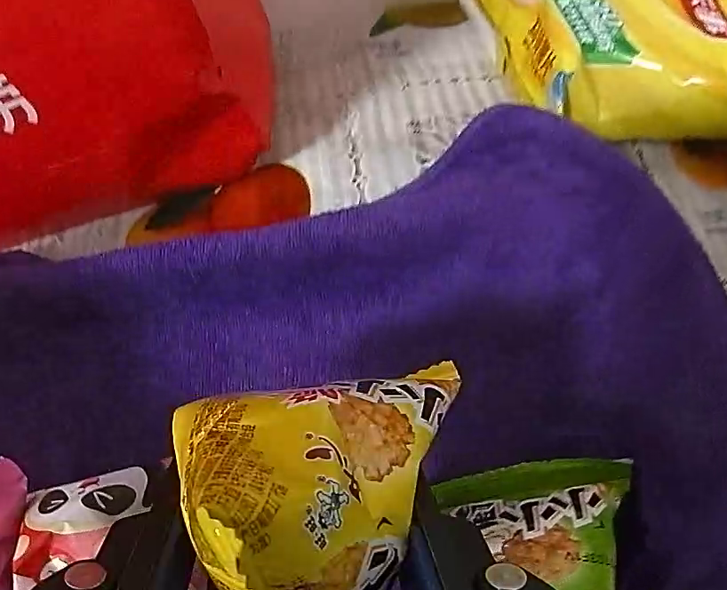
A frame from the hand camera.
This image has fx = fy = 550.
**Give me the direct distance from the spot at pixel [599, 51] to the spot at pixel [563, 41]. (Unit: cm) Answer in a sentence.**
Measured in 3D, the distance from the spot at pixel [599, 51] to the spot at pixel [563, 41] is 1.4 cm.

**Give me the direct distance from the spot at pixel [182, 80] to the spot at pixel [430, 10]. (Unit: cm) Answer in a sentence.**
Measured in 3D, the distance from the spot at pixel [182, 80] to the spot at pixel [430, 10] is 16.2 cm.

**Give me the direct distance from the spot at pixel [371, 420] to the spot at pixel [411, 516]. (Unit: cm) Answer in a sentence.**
Measured in 3D, the distance from the spot at pixel [371, 420] to the spot at pixel [411, 516] is 1.9 cm.

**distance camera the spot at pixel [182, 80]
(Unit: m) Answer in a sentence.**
The camera sees the spot at pixel [182, 80] at a depth of 0.166 m.

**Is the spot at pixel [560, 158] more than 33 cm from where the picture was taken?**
No

